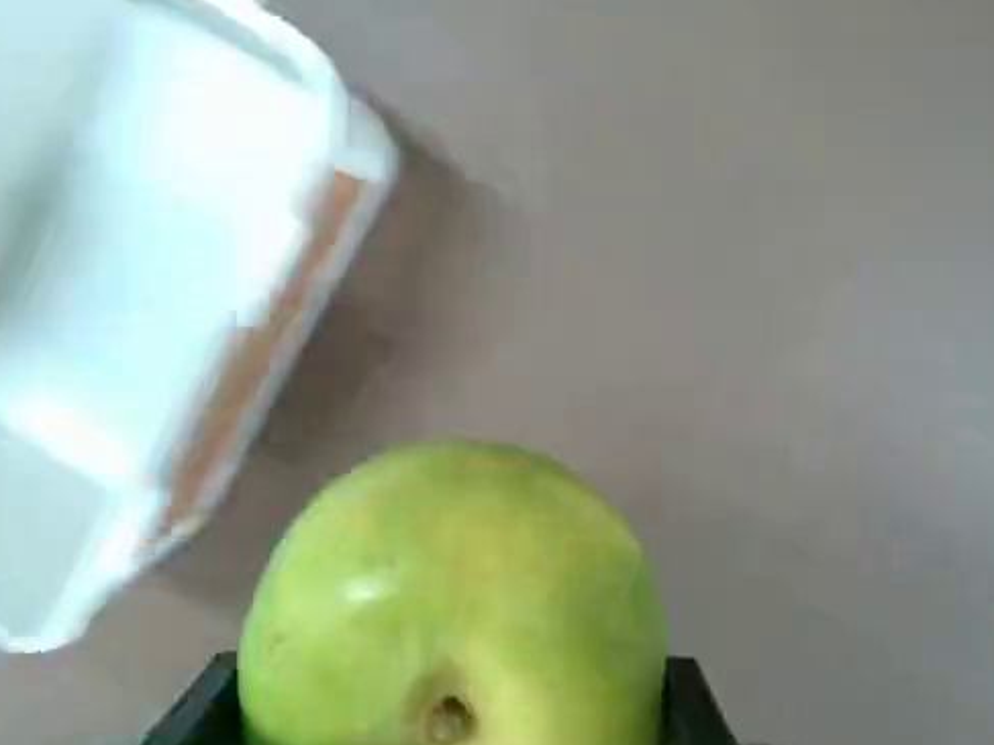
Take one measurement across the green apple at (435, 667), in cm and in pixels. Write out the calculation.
True size ≈ 6.9 cm
Edge pixels: (242, 647), (660, 691)
Size in pixels = √((660 − 242)² + (691 − 647)²) = 420 px
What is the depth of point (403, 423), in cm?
34.4
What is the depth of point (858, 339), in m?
0.317
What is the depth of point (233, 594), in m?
0.369
